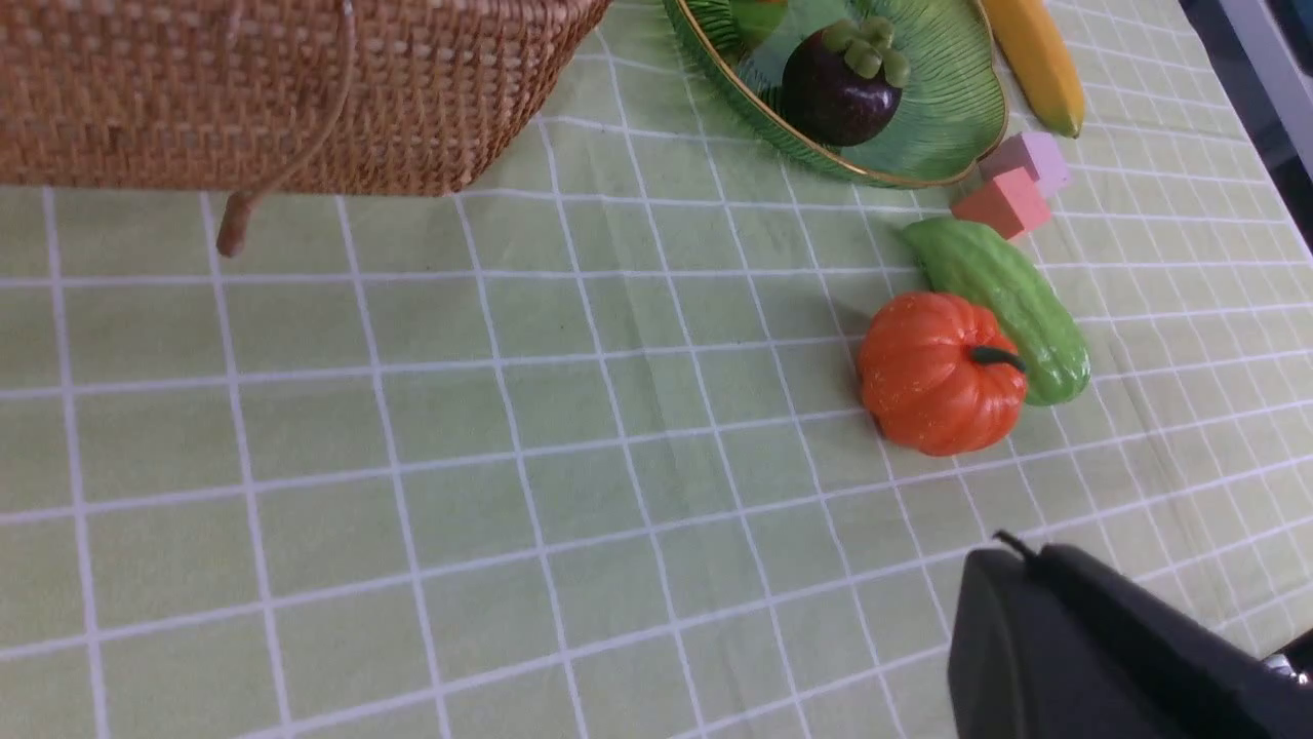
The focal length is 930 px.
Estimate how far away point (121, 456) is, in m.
0.287
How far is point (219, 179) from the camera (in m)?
0.326
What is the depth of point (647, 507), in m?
0.372
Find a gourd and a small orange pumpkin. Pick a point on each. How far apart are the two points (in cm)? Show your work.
Gourd: at (978, 268), depth ~ 48.7 cm
Small orange pumpkin: at (941, 371), depth ~ 42.5 cm
Difference across the image ~ 6.6 cm
Depth difference = 48.7 - 42.5 = 6.2 cm
Total distance = sqrt(difference across the image**2 + depth difference**2) = sqrt(6.6**2 + 6.2**2) = 9.1 cm
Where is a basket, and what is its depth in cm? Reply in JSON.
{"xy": [248, 95], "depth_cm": 29.0}
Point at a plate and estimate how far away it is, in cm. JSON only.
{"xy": [741, 34], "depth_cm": 51.5}
